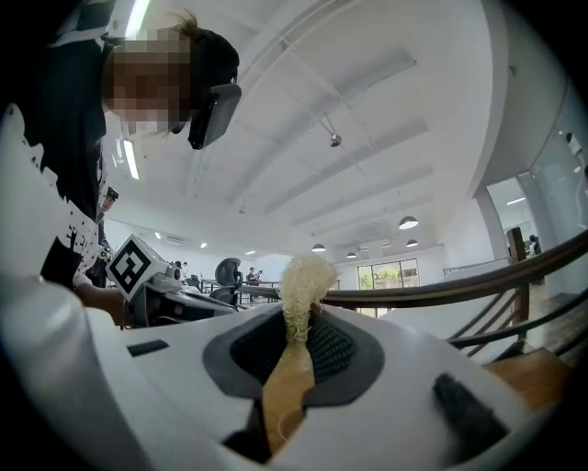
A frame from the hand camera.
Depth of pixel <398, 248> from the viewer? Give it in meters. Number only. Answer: 5.810
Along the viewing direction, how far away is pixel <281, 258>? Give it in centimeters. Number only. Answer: 649.7
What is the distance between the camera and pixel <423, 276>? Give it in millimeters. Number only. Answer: 5048
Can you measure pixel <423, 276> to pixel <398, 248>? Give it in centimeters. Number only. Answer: 181.5
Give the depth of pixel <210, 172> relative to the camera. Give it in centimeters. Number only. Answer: 323.3
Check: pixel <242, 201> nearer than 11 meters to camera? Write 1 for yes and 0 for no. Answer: 1
